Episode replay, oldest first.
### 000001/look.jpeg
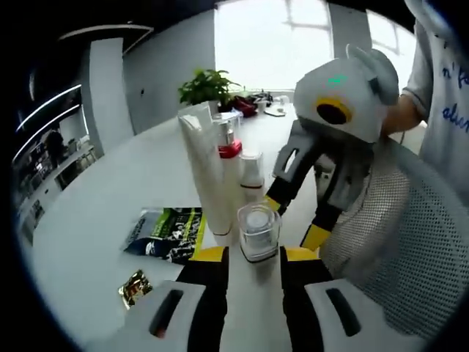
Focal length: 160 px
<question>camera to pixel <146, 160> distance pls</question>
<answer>49.2 cm</answer>
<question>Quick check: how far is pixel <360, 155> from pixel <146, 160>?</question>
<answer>62.6 cm</answer>
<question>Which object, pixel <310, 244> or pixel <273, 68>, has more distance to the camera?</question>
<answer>pixel <273, 68></answer>
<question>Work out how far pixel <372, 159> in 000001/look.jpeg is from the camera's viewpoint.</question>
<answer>10.8 cm</answer>
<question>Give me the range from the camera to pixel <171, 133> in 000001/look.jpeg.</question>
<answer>76.2 cm</answer>
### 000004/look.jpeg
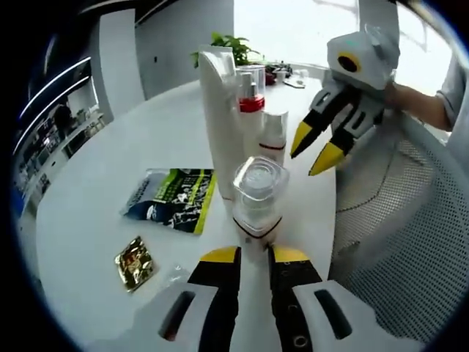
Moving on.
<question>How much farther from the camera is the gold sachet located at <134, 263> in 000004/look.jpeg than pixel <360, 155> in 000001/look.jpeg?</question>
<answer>3.0 cm</answer>
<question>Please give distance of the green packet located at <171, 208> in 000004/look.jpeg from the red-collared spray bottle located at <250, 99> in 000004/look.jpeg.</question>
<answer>18.1 cm</answer>
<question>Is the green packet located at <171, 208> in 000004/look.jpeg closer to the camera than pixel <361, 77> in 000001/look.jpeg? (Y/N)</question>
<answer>N</answer>
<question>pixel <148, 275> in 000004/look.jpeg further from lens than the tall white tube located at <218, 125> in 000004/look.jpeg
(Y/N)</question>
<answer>Y</answer>
